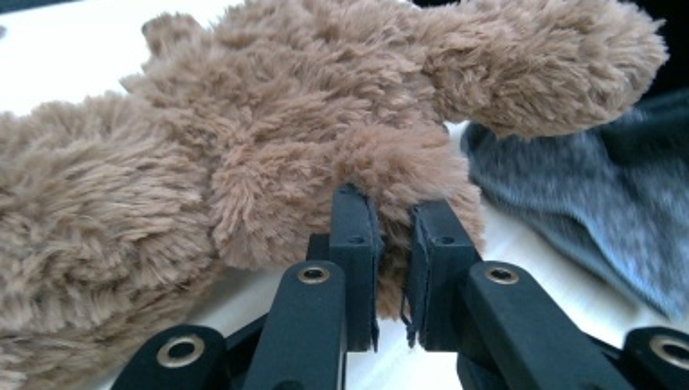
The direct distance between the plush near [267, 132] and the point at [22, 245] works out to 85 mm.
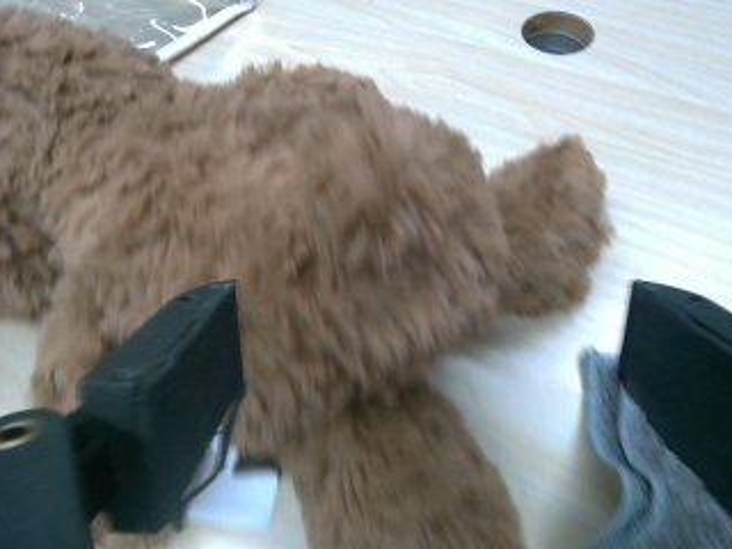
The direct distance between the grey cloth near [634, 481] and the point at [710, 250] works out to 138 mm.
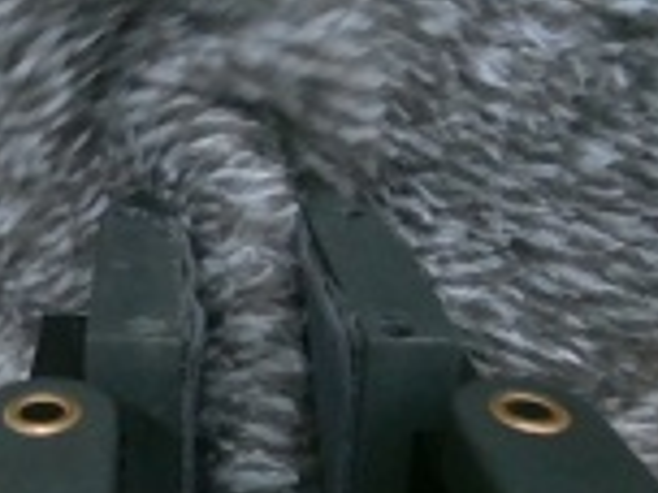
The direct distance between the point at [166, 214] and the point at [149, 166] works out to 5 mm.
